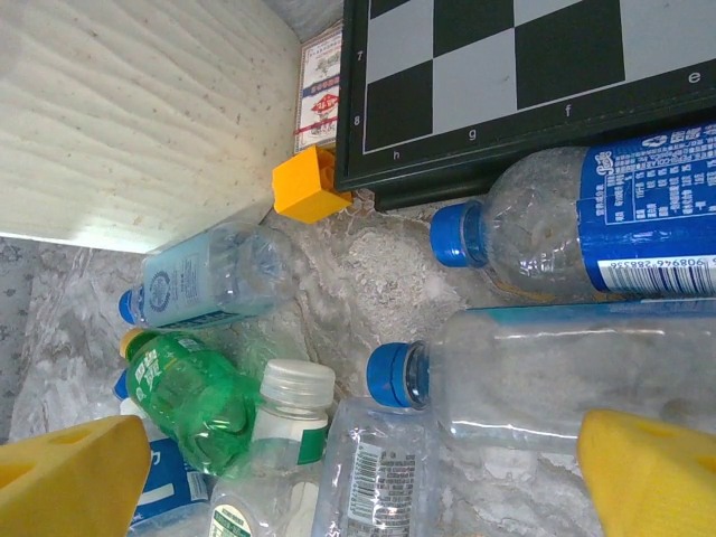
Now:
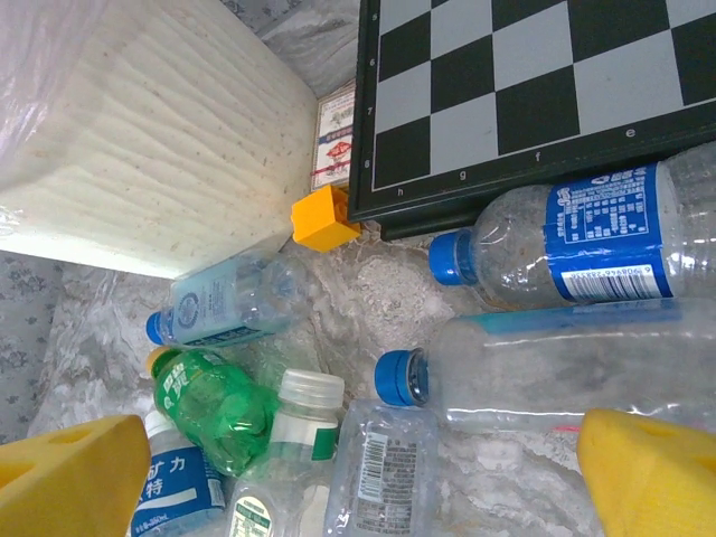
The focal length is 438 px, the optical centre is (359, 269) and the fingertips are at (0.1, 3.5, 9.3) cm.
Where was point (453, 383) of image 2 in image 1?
[458, 385]
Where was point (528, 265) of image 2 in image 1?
[555, 250]
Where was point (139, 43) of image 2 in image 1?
out of view
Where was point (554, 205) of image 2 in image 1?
[591, 174]
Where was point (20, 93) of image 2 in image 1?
out of view
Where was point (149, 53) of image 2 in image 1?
out of view
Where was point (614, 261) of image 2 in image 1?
[671, 248]
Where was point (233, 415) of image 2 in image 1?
[209, 411]
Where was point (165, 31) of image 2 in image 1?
out of view
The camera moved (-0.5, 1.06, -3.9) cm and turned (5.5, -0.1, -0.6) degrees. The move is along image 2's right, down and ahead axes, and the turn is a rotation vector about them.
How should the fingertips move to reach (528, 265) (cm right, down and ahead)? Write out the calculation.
In image 1: (555, 250)
Lens distortion: small
With the camera's turn undone = (555, 250) rotated by (-5.5, 0.1, 0.6) degrees = (556, 294)
Shift in y = 294 - 265 = 29 px
Pixels from centre = 294 - 269 = 25 px
Depth = (focal length * move down - pixels from centre * move ahead) / shift = (438 * 1.06 - 25 * (-3.9)) / 29 = (464.28 - (-97.5)) / 29 = 561.78 / 29 = 19.4 cm
Right of the camera = (x - centre x) * depth / focal length = (528 - 359) * 19.4 / 438 = 7.5 cm
Down from the camera = (y - centre y) * depth / focal length = (265 - 269) * 19.4 / 438 = -0.2 cm
Offset = (right, down, depth) - fingertips = (7.5, -0.2, 19.4) - (0.1, 3.5, 9.3) = (7.4, -3.7, 10.1) cm
Between the fingers? no
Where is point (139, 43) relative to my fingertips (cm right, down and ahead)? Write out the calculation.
In image 1: out of view, so can't triangulate
Estimated depth ~ 23.5 cm
Right of the camera ~ -12.0 cm
Down from the camera ~ -12.3 cm
Offset = (right, down, depth) - fingertips = (-12.0, -12.3, 23.5) - (0.1, 3.5, 9.3) = (-12.1, -15.8, 14.2) cm
Between the fingers? no
